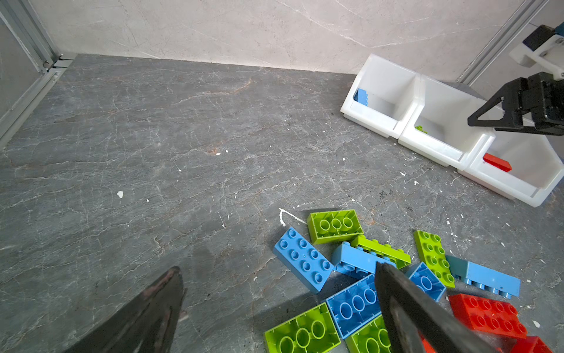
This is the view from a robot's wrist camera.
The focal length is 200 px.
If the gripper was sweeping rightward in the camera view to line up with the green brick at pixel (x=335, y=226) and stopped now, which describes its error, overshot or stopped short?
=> Stopped short
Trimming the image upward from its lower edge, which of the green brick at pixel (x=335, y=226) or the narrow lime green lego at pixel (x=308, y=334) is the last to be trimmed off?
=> The green brick
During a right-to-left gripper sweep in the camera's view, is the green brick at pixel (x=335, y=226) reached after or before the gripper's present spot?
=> Before
